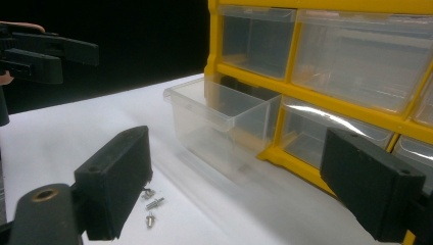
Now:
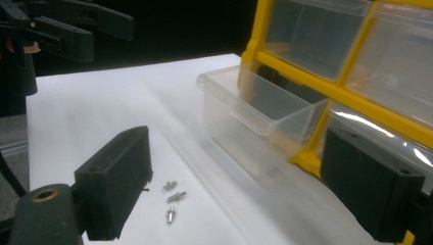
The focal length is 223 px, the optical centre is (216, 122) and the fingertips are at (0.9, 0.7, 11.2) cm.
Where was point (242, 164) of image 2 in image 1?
[215, 167]
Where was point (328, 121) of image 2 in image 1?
[286, 116]
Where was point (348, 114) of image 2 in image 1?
[300, 106]
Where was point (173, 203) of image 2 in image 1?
[152, 210]
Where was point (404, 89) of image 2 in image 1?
[346, 80]
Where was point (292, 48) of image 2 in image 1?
[249, 58]
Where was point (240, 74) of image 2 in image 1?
[205, 86]
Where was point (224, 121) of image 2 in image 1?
[197, 132]
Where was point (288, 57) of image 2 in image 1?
[245, 66]
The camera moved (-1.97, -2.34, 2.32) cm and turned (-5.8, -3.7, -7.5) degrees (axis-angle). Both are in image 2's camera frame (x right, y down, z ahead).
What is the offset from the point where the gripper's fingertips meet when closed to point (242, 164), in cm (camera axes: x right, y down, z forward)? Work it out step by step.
In image 1: (215, 167)
Lens distortion: small
With the camera's turn undone = (215, 167) rotated by (5.8, 3.7, 7.5) degrees = (225, 144)
Disparity in y = 144 - 164 = -20 px
Pixels from centre = 144 - 122 = 22 px
Depth = (focal length · move down - pixels from centre · move ahead) / disparity = (223 · (-2.34) - 22 · 2.32) / (-20) = (-521.82 - 51.04) / (-20) = -572.86 / (-20) = 28.6 cm
Right of the camera = (x - centre x) · depth / focal length = (242 - 216) · 28.6 / 223 = 3.3 cm
Down from the camera = (y - centre y) · depth / focal length = (164 - 122) · 28.6 / 223 = 5.4 cm
From the fingertips = (right, down, depth) - fingertips = (3.3, 5.4, 28.6) - (0.9, 0.7, 11.2) = (2.4, 4.7, 17.4) cm
Would closing now pinch that exact spot? no
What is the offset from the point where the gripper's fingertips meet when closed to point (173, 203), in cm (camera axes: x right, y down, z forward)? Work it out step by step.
In image 1: (152, 210)
Lens distortion: small
With the camera's turn undone = (152, 210) rotated by (5.8, 3.7, 7.5) degrees = (160, 176)
Disparity in y = 176 - 203 = -27 px
Pixels from centre = 176 - 122 = 54 px
Depth = (focal length · move down - pixels from centre · move ahead) / disparity = (223 · (-2.34) - 54 · 2.32) / (-27) = (-521.82 - 125.28) / (-27) = -647.1 / (-27) = 24.0 cm
Right of the camera = (x - centre x) · depth / focal length = (173 - 216) · 24.0 / 223 = -4.6 cm
Down from the camera = (y - centre y) · depth / focal length = (203 - 122) · 24.0 / 223 = 8.7 cm
From the fingertips = (right, down, depth) - fingertips = (-4.6, 8.7, 24.0) - (0.9, 0.7, 11.2) = (-5.5, 8.0, 12.8) cm
Would closing now pinch that exact spot? no
